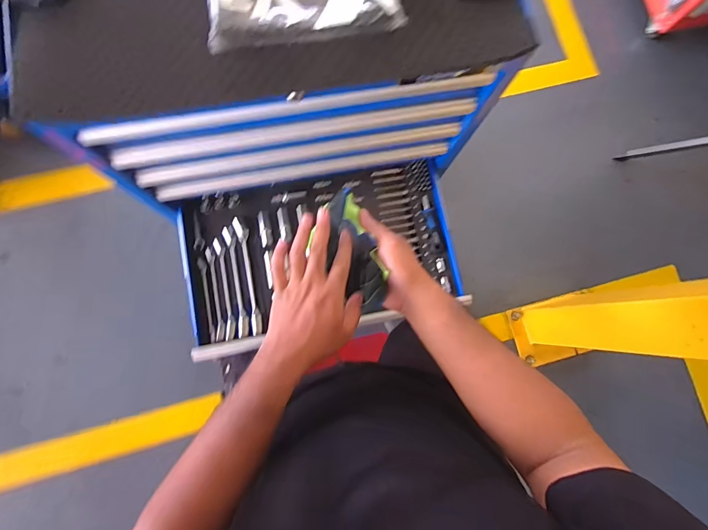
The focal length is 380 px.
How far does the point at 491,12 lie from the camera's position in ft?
1.702

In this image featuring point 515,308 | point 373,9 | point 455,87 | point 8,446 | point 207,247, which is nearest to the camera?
point 373,9

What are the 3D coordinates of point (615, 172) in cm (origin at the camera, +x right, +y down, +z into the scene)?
(112.3, -39.8, 161.0)

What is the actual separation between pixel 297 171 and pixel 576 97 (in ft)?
4.954

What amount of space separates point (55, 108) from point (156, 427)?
2285 millimetres

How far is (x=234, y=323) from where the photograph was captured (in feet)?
2.690

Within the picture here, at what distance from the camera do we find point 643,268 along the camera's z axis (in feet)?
5.283

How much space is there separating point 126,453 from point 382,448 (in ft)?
8.020

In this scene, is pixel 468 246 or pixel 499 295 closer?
pixel 499 295

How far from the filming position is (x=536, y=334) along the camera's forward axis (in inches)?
55.14

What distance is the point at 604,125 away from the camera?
160.7 cm

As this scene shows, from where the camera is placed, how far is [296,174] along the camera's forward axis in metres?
0.848

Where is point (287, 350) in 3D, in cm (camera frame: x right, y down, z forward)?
(-7.2, 9.3, 40.8)

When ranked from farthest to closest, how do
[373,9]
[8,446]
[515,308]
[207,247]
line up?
[8,446]
[515,308]
[207,247]
[373,9]

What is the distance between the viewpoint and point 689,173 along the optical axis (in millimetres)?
1506

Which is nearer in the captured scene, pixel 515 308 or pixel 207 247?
pixel 207 247

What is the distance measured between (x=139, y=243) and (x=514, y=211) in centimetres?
174.9

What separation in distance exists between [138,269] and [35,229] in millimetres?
389

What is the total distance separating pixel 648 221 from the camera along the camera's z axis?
1.602 meters

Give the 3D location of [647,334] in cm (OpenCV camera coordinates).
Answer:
(89.0, 21.1, 113.6)

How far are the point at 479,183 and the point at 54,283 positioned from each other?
1971 millimetres

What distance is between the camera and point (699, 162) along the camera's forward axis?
1471 mm

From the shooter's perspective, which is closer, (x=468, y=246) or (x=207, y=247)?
(x=207, y=247)
